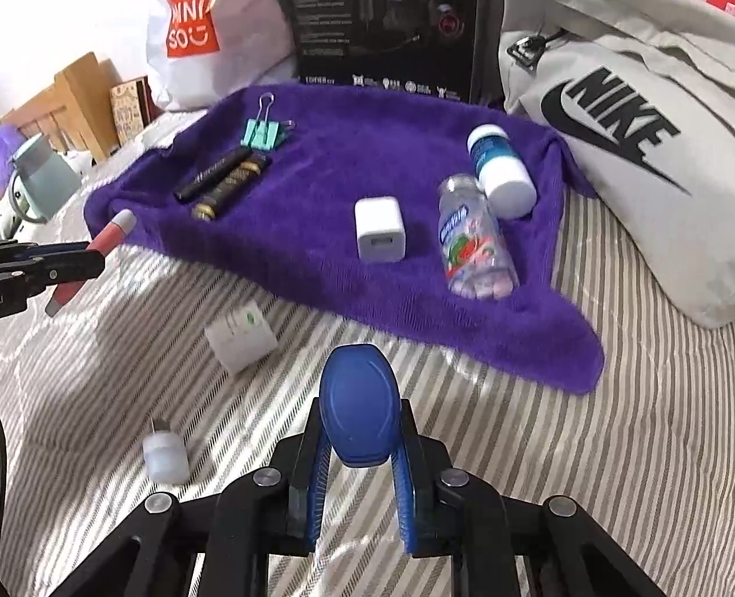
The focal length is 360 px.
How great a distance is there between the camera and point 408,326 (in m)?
0.179

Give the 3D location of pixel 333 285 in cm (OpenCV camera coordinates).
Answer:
(-1.7, -0.7, 18.2)

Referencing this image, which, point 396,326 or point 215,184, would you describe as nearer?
point 396,326

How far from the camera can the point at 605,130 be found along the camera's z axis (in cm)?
19.0

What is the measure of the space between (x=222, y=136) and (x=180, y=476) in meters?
0.316

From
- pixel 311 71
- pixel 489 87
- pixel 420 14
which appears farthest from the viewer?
pixel 311 71

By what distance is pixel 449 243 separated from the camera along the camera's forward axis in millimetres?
194

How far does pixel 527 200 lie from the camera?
21.3cm

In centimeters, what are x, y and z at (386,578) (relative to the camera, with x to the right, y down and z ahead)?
(0.9, 12.1, 11.9)

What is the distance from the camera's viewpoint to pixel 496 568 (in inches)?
1.85

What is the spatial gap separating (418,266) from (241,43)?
0.341 m

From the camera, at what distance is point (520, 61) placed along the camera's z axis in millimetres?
242

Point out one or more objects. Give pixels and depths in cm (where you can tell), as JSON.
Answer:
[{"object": "clear candy bottle", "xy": [475, 241]}, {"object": "white charger", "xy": [380, 229], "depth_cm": 19.5}, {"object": "blue-white bottle", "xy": [498, 169], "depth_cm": 21.3}, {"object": "blue-capped pink bottle", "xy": [360, 405], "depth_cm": 9.8}, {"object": "white jar", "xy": [241, 336], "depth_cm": 16.7}, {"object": "small clear bottle", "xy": [166, 455]}]

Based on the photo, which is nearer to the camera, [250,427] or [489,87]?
[250,427]

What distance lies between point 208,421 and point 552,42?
381 mm

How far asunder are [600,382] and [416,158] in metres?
0.216

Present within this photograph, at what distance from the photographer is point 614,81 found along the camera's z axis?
170 millimetres

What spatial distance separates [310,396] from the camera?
0.173 meters
